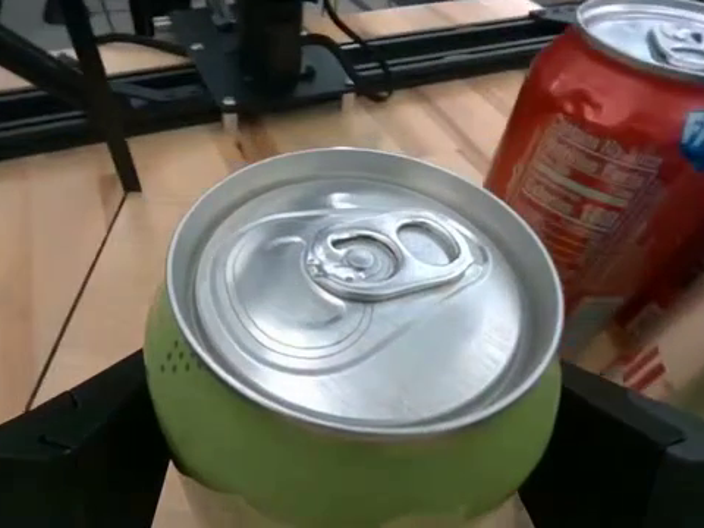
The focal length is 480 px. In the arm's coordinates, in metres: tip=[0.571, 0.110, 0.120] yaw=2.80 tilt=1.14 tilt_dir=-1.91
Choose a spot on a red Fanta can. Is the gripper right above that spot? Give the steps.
Red Fanta can: at (632, 162)
Spot straight below the gripper: (336, 347)
Gap right in the image ≈ 0.080 m
Gap up in the image ≈ 0.043 m
Image right, in the arm's axes = (cos(yaw), sin(yaw)) = (cos(2.80), sin(2.80)) = (-0.942, 0.335)
Image up, in the arm's axes = (-sin(yaw), cos(yaw)) = (-0.335, -0.942)
Move = gap right × image right + gap up × image up = 0.080 × (-0.942, 0.335) + 0.043 × (-0.335, -0.942) = (-0.090, -0.014) m
New position = tip + move = (0.571, 0.110) + (-0.090, -0.014) = (0.481, 0.096) m
Distance to move = √((-0.090)² + (-0.014)²) = 0.091 m
Lined up (within 0.02 m)? 0.091 ≥ 0.02, so no
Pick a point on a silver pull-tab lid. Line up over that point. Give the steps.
Silver pull-tab lid: at (361, 330)
Spot straight below the gripper: (336, 347)
Gap right in the image ≈ 0.001 m
Gap up in the image ≈ -0.023 m, ignoring height (the point only appears above the landing spot because of the viewpoint)
Image right, in the arm's axes = (cos(yaw), sin(yaw)) = (cos(2.80), sin(2.80)) = (-0.942, 0.335)
Image up, in the arm's axes = (-sin(yaw), cos(yaw)) = (-0.335, -0.942)
Move = gap right × image right + gap up × image up = 0.001 × (-0.942, 0.335) + (-0.023) × (-0.335, -0.942) = (0.007, 0.022) m
New position = tip + move = (0.571, 0.110) + (0.007, 0.022) = (0.578, 0.132) m
Distance to move = √(0.007² + 0.022²) = 0.023 m
Lined up already (within 0.02 m)? 0.023 ≥ 0.02, so no
